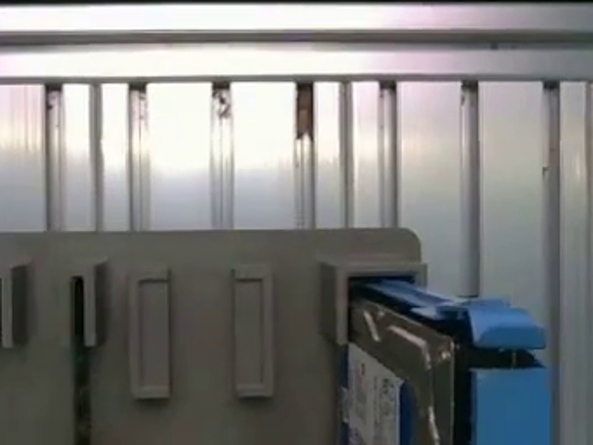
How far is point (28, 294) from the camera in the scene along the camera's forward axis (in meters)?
0.31

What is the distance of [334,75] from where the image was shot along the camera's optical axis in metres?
0.34

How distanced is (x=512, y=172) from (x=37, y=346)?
24.1cm

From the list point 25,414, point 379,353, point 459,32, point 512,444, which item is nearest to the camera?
point 512,444

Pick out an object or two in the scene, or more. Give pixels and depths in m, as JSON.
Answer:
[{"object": "disk", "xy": [393, 407], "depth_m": 0.230}, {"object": "plate", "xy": [193, 329], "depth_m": 0.318}]

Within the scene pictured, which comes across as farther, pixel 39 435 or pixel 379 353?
pixel 39 435

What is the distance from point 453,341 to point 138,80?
20.8 centimetres

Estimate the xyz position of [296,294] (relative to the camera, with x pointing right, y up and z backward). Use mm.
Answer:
(-1, -34, -324)

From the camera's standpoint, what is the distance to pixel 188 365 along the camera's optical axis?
318 millimetres

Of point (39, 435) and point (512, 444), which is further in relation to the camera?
point (39, 435)

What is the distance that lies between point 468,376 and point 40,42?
25.2 centimetres

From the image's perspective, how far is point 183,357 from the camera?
0.32 m

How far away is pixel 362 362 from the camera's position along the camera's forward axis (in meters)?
0.27

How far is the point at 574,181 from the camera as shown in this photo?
350 millimetres

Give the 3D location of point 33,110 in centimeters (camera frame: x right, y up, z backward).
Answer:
(-12.5, 5.3, -31.8)

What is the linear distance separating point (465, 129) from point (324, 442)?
16.5cm

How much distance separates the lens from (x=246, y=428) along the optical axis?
0.32m

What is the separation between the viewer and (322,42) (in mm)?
335
